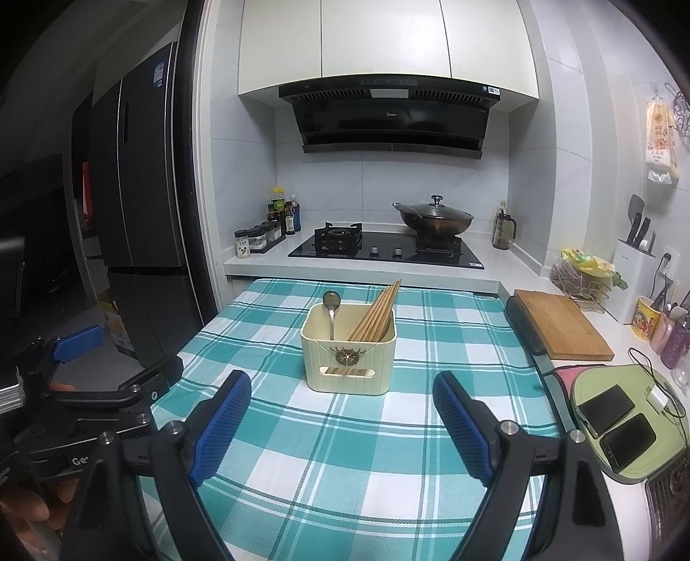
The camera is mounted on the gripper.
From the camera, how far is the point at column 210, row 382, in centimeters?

49.0

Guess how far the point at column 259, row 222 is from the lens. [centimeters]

122.2

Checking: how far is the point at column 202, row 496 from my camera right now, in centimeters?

26.7

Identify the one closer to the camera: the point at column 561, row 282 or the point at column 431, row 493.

point at column 431, row 493

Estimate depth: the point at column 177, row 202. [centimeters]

81.5

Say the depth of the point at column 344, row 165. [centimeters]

125.5

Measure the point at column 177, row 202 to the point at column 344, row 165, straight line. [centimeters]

83.6

